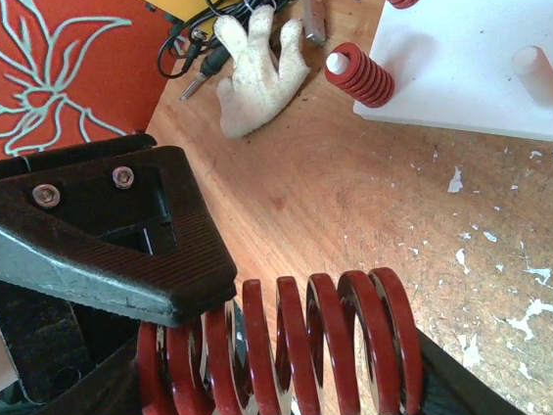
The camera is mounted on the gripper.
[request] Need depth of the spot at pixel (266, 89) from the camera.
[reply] 15.3 inches
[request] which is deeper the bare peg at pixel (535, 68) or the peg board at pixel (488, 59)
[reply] the peg board
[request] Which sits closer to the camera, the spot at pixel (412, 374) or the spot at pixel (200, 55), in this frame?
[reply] the spot at pixel (412, 374)
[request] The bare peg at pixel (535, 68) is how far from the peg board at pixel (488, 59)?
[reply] 3.0 inches
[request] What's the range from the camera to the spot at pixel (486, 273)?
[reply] 9.5 inches
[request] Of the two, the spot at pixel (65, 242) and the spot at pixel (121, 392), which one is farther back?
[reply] the spot at pixel (65, 242)
